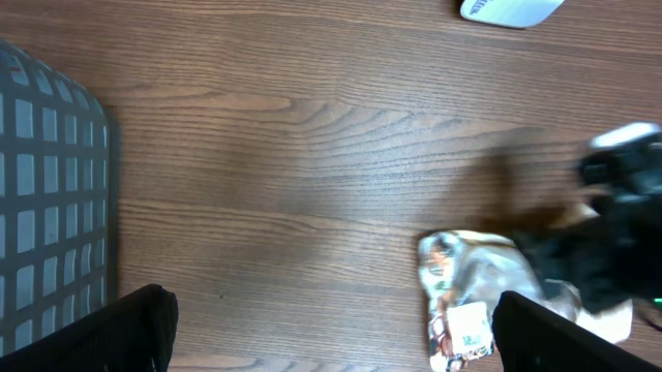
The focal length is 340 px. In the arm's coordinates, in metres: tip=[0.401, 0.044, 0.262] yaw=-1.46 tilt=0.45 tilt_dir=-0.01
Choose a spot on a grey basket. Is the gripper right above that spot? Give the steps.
Grey basket: at (58, 191)
Going straight down, the gripper lands at: (317, 215)
Gap right in the image: about -0.188 m
Gap up in the image: about 0.027 m
Image right, in the arm's axes = (cos(yaw), sin(yaw)) = (cos(-1.46), sin(-1.46)) = (0.111, -0.994)
Image up, in the arm's axes = (-sin(yaw), cos(yaw)) = (0.994, 0.111)
Move = gap right * image right + gap up * image up = -0.188 * (0.111, -0.994) + 0.027 * (0.994, 0.111) = (0.006, 0.190) m
New position = tip + move = (0.401, 0.044) + (0.006, 0.190) = (0.407, 0.234) m
Length of the move = sqrt(0.006^2 + 0.190^2) = 0.190 m
Lined up (within 0.02 m)? 0.190 >= 0.02, so no
